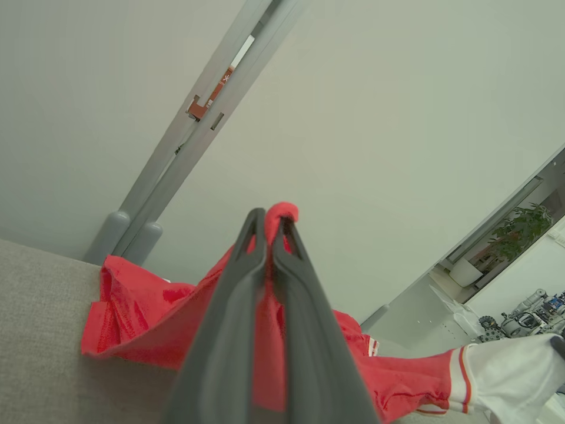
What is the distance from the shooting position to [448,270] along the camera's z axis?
5014 mm

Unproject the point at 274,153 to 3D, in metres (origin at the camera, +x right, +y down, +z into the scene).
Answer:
(-0.016, -0.115, 0.563)

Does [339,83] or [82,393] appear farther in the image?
[339,83]

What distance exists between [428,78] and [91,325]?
0.69 metres

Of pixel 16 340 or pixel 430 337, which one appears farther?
pixel 430 337

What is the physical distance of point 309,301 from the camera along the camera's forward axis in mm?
68

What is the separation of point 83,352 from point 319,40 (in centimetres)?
51.8

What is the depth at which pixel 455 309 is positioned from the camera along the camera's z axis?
10.194 feet

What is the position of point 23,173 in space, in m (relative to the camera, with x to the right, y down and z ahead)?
(-0.408, -0.060, 0.410)

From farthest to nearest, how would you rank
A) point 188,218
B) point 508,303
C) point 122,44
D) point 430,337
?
point 508,303 → point 430,337 → point 188,218 → point 122,44

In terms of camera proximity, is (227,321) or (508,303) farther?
(508,303)

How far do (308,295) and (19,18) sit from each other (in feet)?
1.60

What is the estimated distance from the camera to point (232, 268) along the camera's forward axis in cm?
7.7

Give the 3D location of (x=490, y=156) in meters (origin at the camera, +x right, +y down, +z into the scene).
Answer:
(0.579, -0.154, 0.831)

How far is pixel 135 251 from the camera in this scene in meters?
0.57

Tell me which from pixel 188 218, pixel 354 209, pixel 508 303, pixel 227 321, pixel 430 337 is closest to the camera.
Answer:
pixel 227 321

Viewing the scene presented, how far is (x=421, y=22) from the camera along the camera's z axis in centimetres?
51.9

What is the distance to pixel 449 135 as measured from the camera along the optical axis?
0.72 m

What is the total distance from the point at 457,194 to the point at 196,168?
765 mm

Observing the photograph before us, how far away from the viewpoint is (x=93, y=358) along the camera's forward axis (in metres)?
0.19

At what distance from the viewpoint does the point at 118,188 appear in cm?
48.4

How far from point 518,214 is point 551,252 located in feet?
4.95

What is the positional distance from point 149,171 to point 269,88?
25.5 centimetres
